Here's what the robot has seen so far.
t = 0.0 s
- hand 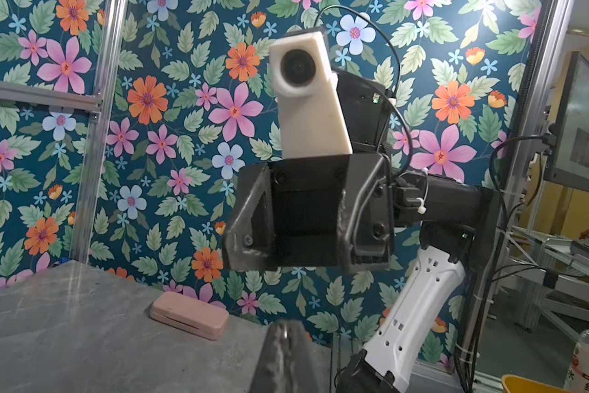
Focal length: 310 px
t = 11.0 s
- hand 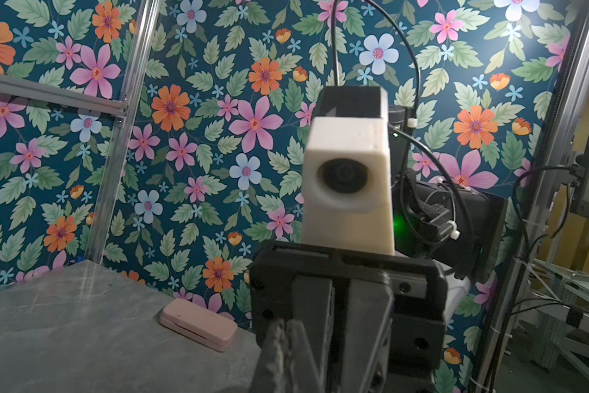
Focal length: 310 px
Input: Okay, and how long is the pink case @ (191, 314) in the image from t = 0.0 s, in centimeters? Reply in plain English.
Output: Best guess, 16.4 centimeters.
